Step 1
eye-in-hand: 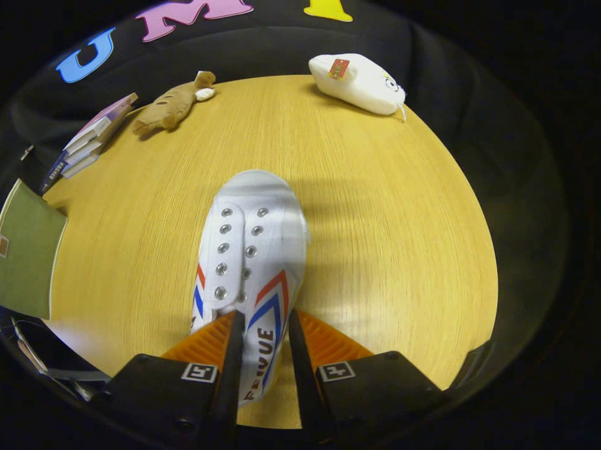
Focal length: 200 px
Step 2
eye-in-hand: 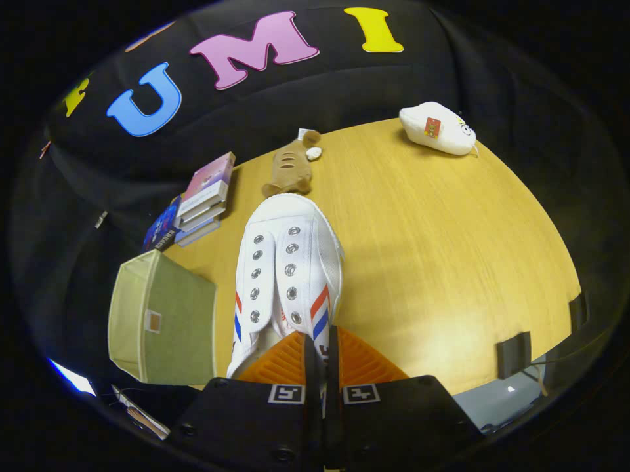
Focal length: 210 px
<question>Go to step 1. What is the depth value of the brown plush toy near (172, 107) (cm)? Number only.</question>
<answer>27.9</answer>
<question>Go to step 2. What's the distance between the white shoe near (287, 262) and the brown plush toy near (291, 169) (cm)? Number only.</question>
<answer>39.4</answer>
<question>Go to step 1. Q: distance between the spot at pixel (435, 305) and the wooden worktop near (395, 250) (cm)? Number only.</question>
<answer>8.1</answer>
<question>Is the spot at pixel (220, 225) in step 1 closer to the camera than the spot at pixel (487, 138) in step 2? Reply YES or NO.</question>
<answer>YES</answer>
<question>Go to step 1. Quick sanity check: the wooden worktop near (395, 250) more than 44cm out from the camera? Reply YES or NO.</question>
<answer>NO</answer>
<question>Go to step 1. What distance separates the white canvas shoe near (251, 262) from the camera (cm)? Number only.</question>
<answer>13.5</answer>
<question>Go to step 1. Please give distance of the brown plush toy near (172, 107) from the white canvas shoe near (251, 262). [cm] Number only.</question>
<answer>39.2</answer>
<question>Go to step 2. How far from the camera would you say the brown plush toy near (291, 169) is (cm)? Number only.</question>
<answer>47.9</answer>
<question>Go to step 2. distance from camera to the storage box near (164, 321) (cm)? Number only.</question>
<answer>26.0</answer>
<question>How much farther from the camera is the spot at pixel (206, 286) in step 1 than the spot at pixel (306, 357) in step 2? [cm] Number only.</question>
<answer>3.0</answer>
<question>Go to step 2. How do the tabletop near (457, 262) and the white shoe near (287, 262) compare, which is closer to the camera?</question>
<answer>white shoe</answer>
